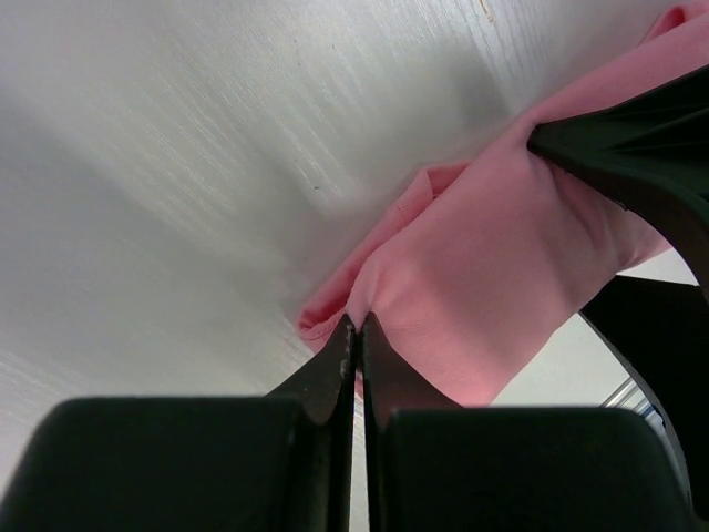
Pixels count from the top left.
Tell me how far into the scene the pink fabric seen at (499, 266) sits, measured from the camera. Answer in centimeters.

16.1 cm

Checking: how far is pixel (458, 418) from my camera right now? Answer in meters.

0.033 m

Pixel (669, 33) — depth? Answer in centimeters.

17.2 cm

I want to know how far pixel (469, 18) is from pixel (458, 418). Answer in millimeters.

155 mm

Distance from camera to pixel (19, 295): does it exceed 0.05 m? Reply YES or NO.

YES

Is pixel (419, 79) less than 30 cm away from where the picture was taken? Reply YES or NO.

YES

